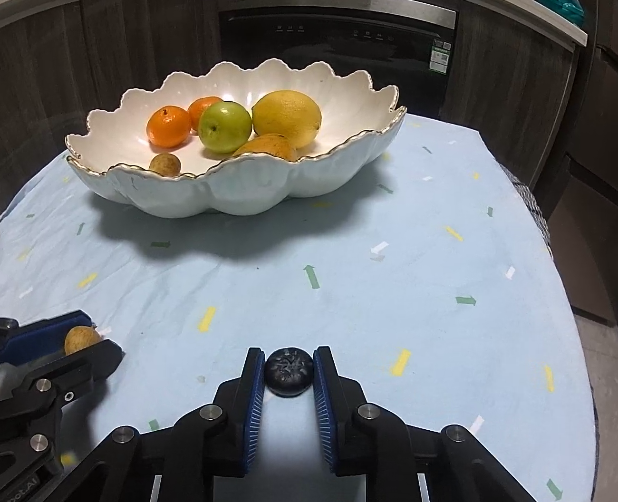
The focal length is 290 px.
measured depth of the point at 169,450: 0.054 m
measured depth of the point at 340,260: 0.171 m
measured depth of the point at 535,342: 0.128 m
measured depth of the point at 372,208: 0.208 m
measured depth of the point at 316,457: 0.094 m
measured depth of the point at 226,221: 0.193 m
